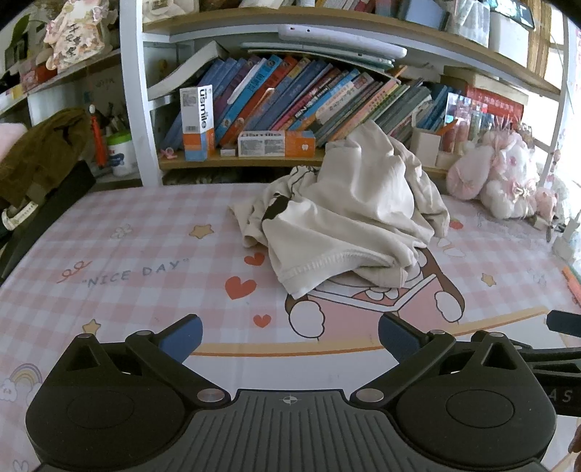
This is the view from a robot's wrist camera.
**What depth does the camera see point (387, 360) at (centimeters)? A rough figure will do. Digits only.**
21

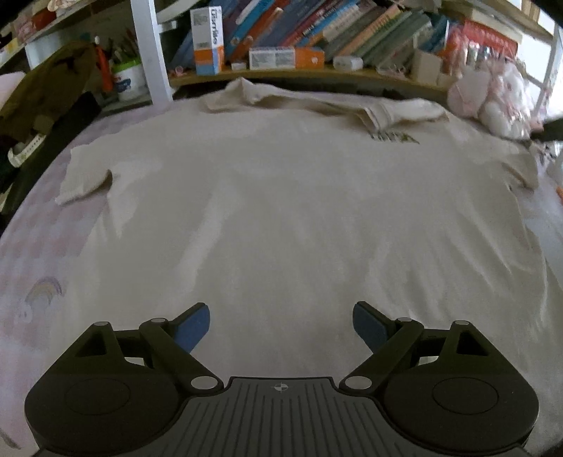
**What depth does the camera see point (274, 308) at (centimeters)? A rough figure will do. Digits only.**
18

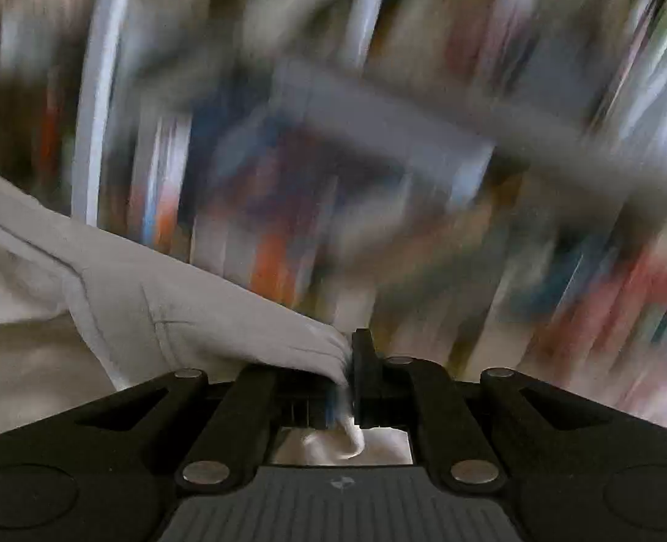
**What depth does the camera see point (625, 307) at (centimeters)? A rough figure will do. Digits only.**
42

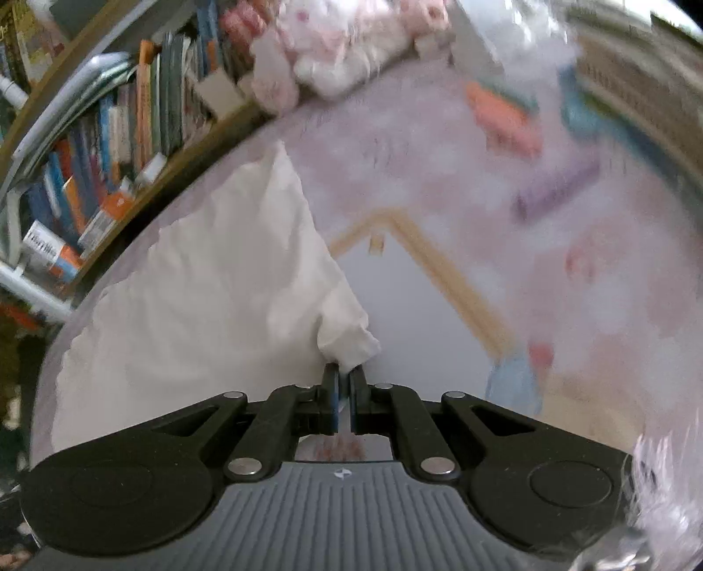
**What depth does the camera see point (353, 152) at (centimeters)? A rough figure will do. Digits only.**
29

